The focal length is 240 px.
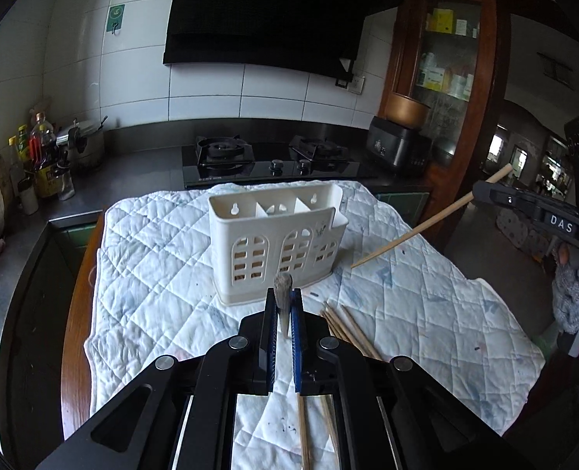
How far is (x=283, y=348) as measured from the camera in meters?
0.269

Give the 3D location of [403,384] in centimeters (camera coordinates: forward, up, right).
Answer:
(5.7, -4.6, 3.5)

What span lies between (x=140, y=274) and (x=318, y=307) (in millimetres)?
286

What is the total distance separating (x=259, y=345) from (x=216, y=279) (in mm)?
259

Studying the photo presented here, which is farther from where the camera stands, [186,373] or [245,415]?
[245,415]

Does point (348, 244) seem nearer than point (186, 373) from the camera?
No

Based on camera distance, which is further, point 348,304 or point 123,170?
point 123,170

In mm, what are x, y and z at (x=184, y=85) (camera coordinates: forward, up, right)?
(798, 635, -443)

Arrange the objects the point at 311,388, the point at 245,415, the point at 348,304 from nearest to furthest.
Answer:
the point at 311,388
the point at 245,415
the point at 348,304

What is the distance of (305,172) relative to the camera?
83.7 centimetres

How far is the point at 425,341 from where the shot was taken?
0.303m

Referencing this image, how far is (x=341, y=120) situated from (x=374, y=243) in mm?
979

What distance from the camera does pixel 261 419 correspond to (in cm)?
19.8

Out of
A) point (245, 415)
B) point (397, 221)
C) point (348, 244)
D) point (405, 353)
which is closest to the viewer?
point (245, 415)

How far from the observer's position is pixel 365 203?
64.8cm

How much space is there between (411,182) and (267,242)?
969 mm

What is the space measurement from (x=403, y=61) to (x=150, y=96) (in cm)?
134.3

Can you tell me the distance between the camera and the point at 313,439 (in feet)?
0.603

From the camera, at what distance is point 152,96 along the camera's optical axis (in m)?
0.763

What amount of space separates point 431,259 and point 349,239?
0.674 feet

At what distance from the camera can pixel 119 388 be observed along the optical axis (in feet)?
0.597

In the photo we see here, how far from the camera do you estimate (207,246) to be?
410 mm

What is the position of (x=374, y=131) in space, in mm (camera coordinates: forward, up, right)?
(1030, 503, 411)
